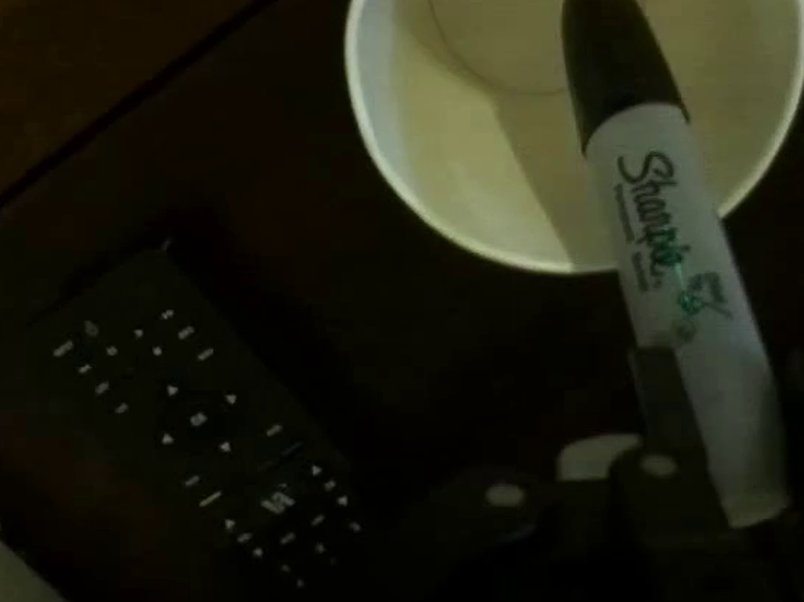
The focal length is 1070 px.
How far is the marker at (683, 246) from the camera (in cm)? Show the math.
Real span ~ 2.0 cm
Edges: (618, 268), (723, 233)
Apparent span = sqrt((723 - 618)**2 + (268 - 233)**2) = 111 px
Depth = focal length * real span / apparent span = 1070 * 2.0 / 111 = 19.3 cm
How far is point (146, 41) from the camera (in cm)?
30.7
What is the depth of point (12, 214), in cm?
32.4
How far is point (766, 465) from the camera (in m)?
0.165
